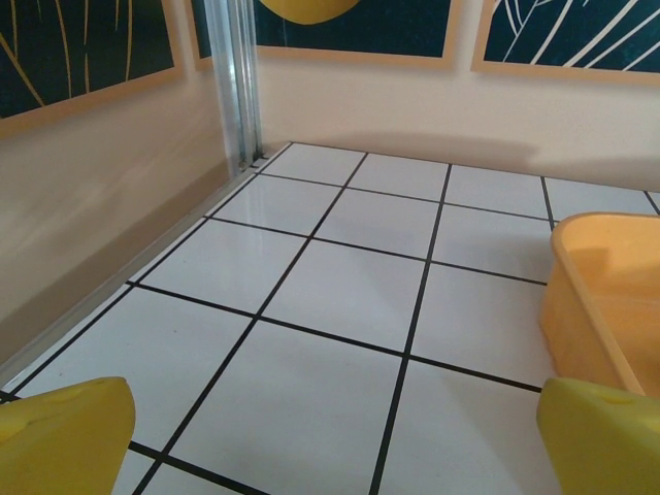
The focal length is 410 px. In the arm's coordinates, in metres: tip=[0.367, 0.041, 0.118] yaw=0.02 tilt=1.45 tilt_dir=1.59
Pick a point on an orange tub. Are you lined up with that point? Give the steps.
Orange tub: at (608, 263)
Spot straight below the gripper: below the image
Error right in the image ~ 0.182 m
Error up in the image ~ 0.158 m
Image right, in the arm's axes = (cos(yaw), sin(yaw)) = (cos(0.02), sin(0.02)) = (1.000, 0.020)
Image up, in the arm's axes = (-sin(yaw), cos(yaw)) = (-0.020, 1.000)
Move = error right * image right + error up * image up = 0.182 * (1.000, 0.020) + 0.158 * (-0.020, 1.000) = (0.179, 0.162) m
New position = tip + move = (0.367, 0.041) + (0.179, 0.162) = (0.546, 0.203) m
Distance to move = sqrt(0.179**2 + 0.162**2) = 0.241 m
Lined up (within 0.02 m)? 0.241 >= 0.02, so no
